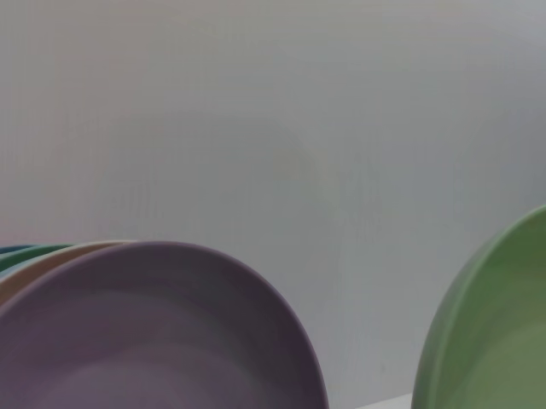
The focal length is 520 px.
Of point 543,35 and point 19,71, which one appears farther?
point 543,35

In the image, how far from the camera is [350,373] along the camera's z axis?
20.73 inches

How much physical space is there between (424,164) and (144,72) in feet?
1.002

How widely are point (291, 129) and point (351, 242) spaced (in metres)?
0.131

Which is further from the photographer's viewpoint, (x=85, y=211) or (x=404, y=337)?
(x=404, y=337)

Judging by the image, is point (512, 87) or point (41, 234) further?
point (512, 87)

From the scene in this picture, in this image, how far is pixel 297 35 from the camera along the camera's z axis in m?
0.508

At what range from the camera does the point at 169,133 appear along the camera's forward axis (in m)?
0.461

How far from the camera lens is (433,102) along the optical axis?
0.569 meters

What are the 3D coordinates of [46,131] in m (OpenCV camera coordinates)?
(-0.178, -0.061, 0.424)

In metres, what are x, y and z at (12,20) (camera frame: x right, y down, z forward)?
(-0.201, -0.148, 0.414)

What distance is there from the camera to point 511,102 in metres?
0.610

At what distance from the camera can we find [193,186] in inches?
18.42

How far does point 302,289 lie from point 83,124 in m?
0.250

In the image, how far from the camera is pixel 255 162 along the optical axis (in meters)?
0.490

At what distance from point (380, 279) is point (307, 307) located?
8.7cm

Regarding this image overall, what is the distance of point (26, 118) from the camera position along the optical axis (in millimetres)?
418
